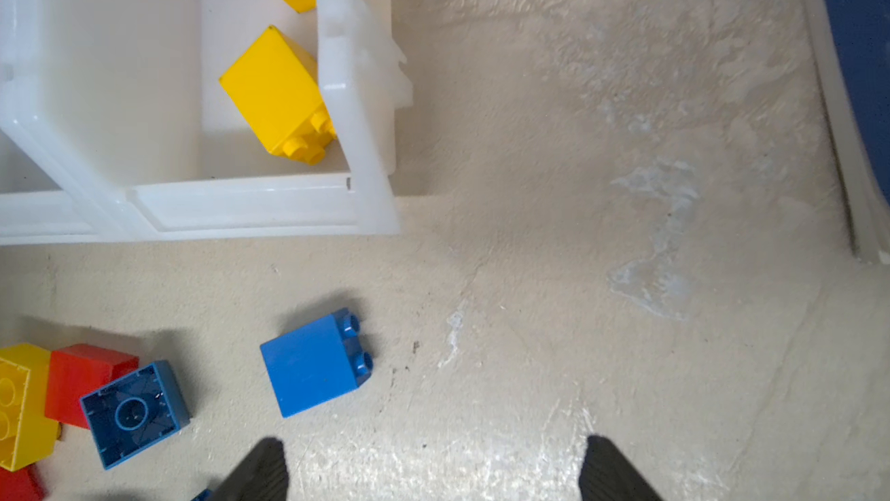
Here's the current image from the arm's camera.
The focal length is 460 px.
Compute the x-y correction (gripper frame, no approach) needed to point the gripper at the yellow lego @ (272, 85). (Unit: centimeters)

6.3 to the left, 4.6 up

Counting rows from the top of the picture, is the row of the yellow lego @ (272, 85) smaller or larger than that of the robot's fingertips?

smaller

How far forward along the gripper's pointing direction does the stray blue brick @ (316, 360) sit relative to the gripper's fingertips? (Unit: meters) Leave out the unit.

0.088

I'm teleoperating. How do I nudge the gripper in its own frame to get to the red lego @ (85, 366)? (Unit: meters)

0.169 to the left, 0.078 down, 0.109 forward

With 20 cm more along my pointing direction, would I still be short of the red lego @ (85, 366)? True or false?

false

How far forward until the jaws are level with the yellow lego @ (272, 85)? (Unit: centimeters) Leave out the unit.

12.5

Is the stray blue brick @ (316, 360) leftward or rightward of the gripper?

left

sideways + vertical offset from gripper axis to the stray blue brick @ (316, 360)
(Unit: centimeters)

4.9 to the left, 5.6 down

